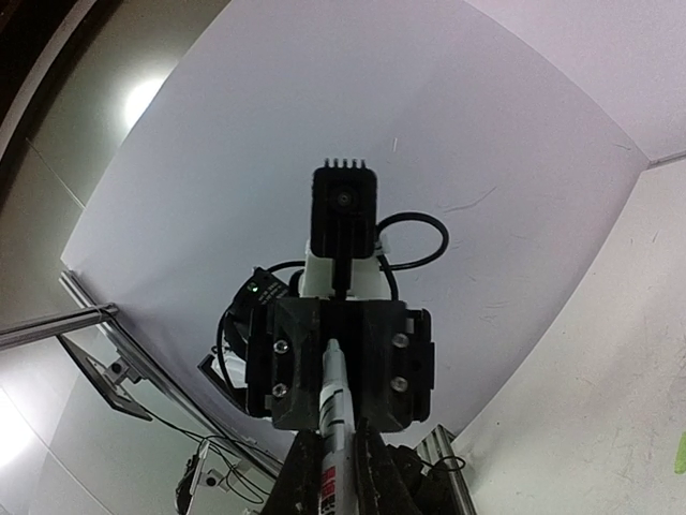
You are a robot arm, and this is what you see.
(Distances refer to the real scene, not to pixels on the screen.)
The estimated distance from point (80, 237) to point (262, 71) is 0.580 metres.
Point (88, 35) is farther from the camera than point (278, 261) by 0.382 metres.
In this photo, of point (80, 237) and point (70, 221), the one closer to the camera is point (80, 237).
